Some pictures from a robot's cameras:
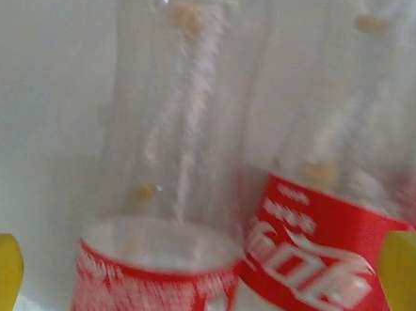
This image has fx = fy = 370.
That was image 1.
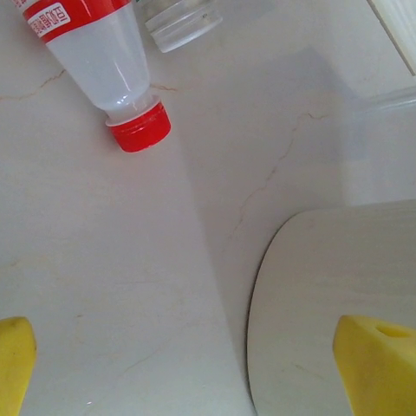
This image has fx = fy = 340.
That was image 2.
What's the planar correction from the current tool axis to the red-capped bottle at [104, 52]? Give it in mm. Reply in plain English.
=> Just 34 mm left and 69 mm up.
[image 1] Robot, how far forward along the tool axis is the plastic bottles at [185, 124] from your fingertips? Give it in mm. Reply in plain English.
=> The plastic bottles at [185, 124] are 83 mm ahead.
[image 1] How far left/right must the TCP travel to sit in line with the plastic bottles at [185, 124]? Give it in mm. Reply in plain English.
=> 6 mm left, more or less.
